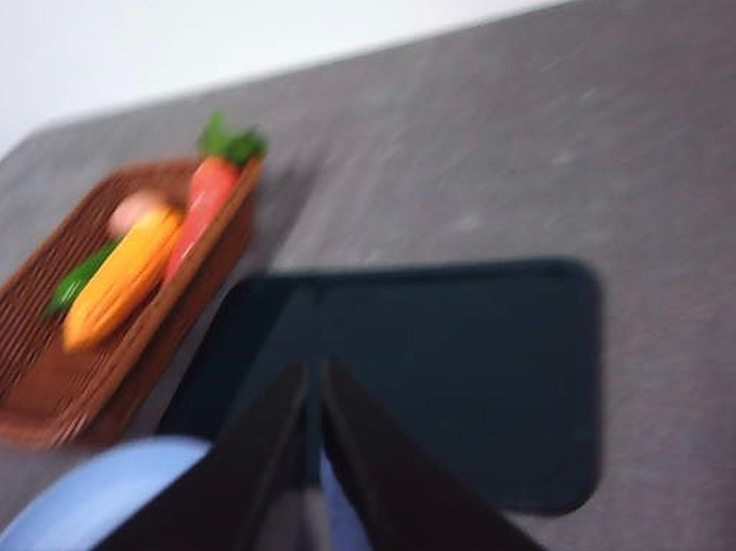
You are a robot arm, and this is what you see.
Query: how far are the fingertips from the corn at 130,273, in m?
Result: 0.415 metres in a straight line.
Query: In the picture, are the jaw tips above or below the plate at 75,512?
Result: In the picture, the jaw tips are above the plate at 75,512.
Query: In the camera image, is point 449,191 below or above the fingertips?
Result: In the camera image, point 449,191 is above the fingertips.
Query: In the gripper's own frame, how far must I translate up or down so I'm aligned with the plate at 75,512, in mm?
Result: Move 228 millimetres down.
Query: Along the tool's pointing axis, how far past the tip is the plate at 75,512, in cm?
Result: Estimated 19.4 centimetres.
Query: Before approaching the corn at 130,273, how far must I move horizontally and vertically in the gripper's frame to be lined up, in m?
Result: You'd move 0.142 metres to the left and 0.151 metres down.
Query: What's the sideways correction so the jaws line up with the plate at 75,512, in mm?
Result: It's 139 millimetres to the left.
